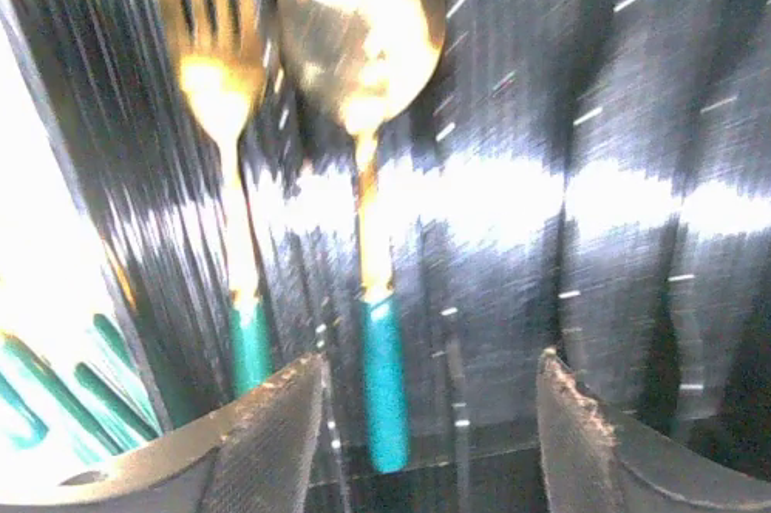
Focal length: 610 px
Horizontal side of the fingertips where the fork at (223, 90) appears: left
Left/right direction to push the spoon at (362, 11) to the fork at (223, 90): left.
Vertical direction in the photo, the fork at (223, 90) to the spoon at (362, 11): up.
